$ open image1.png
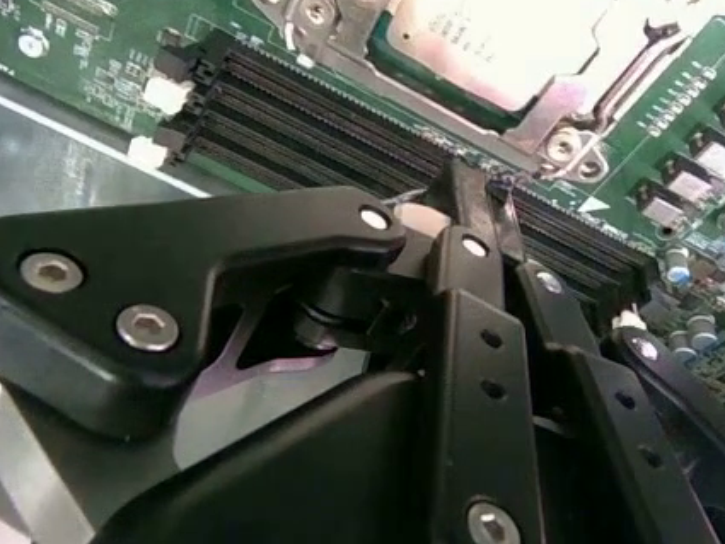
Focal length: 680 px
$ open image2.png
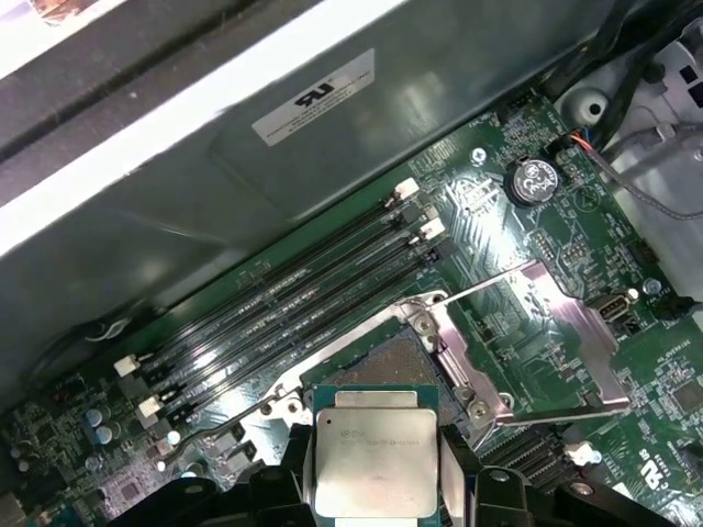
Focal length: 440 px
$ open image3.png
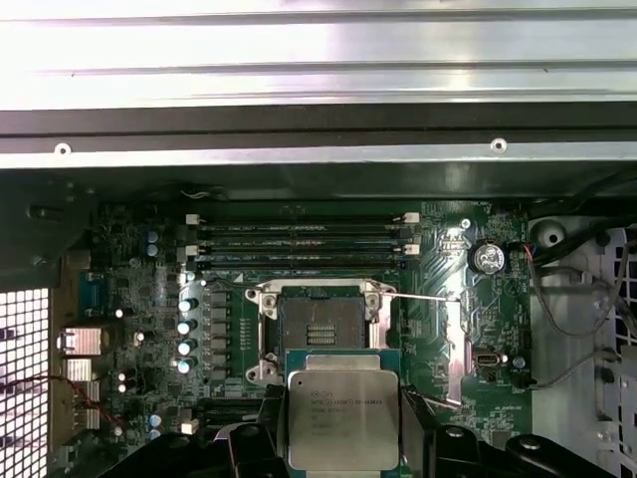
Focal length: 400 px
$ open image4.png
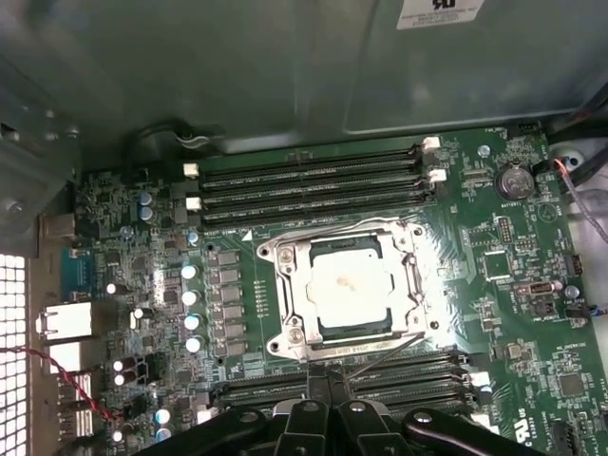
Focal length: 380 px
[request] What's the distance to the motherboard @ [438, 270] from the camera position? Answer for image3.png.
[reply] approximately 26.9 centimeters
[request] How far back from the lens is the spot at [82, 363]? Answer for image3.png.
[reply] approximately 24.4 centimeters
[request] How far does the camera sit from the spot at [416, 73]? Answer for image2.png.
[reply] approximately 11.6 centimeters
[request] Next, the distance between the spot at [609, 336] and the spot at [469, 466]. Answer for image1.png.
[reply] approximately 6.0 centimeters
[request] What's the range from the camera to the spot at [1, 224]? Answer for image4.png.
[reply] approximately 16.1 centimeters
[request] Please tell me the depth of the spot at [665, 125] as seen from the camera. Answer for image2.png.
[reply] approximately 21.5 centimeters
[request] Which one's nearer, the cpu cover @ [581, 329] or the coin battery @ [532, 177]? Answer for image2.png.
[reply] the cpu cover
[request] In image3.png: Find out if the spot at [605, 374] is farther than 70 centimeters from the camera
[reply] no
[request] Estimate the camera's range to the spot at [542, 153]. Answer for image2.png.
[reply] approximately 20.4 centimeters
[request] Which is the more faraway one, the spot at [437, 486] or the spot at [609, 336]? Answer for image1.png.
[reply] the spot at [609, 336]
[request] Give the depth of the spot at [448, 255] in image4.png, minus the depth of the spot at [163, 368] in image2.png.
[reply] 3.0 centimeters
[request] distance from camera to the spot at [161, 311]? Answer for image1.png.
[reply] approximately 7.6 centimeters
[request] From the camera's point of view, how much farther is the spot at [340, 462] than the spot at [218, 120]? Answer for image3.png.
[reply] approximately 2.0 centimeters
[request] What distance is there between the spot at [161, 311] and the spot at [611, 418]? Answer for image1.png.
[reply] approximately 5.7 centimeters
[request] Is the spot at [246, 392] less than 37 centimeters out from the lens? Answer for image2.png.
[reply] yes
